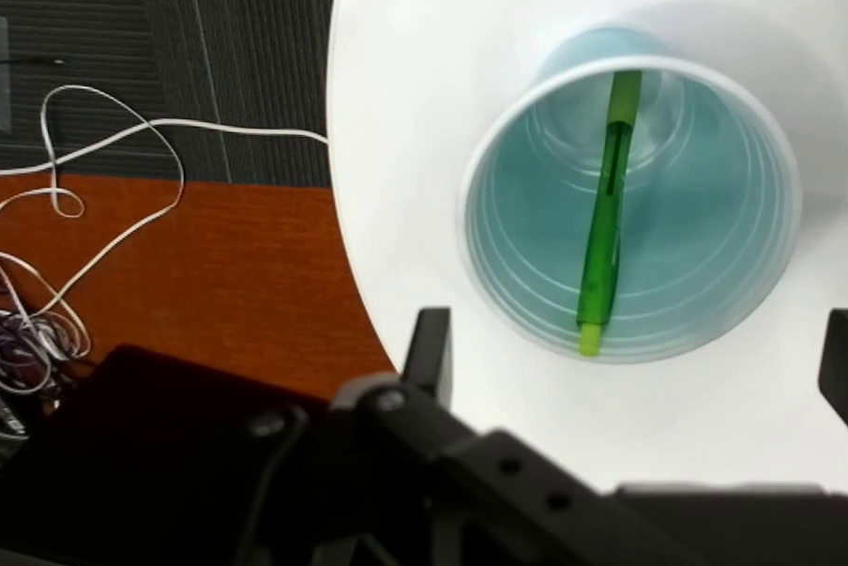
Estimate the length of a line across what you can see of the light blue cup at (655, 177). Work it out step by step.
Physical size ~ 9.5 cm
Opposite edges: (530, 337), (731, 81)
Size in the image = sqrt((731 - 530)**2 + (337 - 81)**2) = 325 px
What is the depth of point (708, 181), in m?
0.248
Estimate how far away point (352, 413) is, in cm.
11.4
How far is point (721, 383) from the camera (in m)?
0.359
